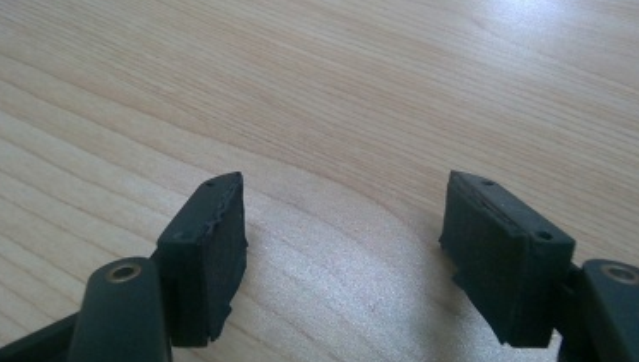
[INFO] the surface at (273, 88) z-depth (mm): 137
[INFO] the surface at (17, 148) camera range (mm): 122
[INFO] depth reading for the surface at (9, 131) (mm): 126
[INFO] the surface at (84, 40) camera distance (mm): 150
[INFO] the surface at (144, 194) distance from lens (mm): 114
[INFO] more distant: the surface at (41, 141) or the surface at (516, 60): surface at (516, 60)
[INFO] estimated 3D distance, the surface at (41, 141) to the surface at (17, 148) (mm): 8
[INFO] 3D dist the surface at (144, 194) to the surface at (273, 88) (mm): 58
